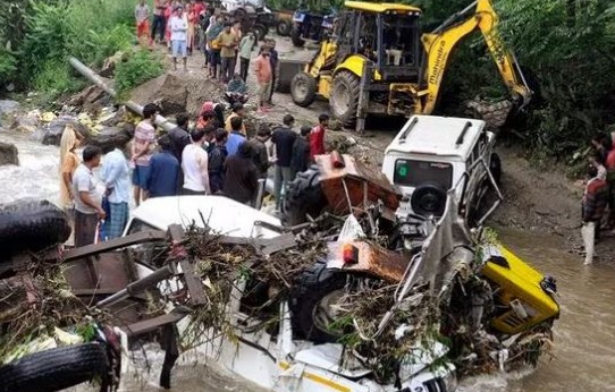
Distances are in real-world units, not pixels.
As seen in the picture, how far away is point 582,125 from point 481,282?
10066mm

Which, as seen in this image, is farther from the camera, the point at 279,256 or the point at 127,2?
the point at 127,2

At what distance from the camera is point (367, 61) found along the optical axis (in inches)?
711

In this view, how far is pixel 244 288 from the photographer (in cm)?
784

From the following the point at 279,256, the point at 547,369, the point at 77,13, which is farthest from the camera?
the point at 77,13

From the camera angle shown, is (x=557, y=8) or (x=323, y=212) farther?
(x=557, y=8)

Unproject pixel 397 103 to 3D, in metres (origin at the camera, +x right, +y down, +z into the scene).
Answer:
(1.72, -1.76, 18.27)

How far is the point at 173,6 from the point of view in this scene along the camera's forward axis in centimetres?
2397

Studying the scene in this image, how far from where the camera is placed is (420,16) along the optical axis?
19.0 m

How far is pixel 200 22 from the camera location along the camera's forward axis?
85.0 ft

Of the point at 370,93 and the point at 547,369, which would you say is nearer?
the point at 547,369

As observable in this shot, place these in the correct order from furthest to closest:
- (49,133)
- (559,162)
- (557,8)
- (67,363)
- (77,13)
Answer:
(77,13)
(49,133)
(559,162)
(557,8)
(67,363)

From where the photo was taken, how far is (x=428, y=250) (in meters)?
7.49

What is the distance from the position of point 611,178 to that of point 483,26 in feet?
12.3

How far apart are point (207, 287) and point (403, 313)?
1.57m

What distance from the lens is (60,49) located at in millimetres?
27089

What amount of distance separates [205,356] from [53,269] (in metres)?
1.65

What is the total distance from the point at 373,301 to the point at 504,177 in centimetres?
1051

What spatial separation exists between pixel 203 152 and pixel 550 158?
8.27 meters

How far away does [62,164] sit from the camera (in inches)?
410

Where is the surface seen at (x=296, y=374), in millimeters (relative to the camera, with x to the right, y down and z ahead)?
(-84, 1394, 7477)

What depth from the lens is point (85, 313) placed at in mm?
7020

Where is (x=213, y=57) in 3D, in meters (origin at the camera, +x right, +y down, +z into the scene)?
(-2.12, -3.14, 21.61)
